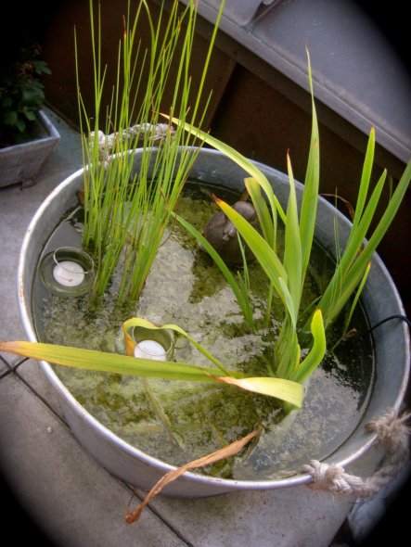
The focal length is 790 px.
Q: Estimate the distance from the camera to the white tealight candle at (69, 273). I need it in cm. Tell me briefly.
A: Roughly 99.7 cm.
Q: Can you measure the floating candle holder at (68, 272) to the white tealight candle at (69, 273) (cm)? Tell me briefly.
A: 0.3 cm
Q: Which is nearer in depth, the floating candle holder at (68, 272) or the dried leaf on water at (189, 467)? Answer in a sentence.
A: The dried leaf on water is closest.
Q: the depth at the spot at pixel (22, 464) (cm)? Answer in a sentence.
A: I'd say 104.0 cm.
